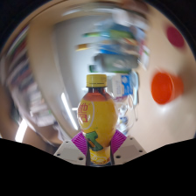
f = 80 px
### Find the real distance, not the image one, between the point at (52,80) and the bottle at (100,118).
roughly 43.1 centimeters

### Find the real distance, not the image one, between the point at (135,108) and the point at (124,99).
roughly 17.1 centimeters

### Find the real distance, not the image one, between the point at (145,43) and the point at (134,88).
roughly 25.6 centimeters

### Find the real distance, not the image one, between the point at (123,60) and the point at (56,133).
roughly 95.2 centimeters

### What's the distance from my viewpoint to the point at (134,88)?
Depth: 38.9 centimeters.

### From the camera, how far is the bottle at (100,118)?
Estimated at 8.0 centimeters.

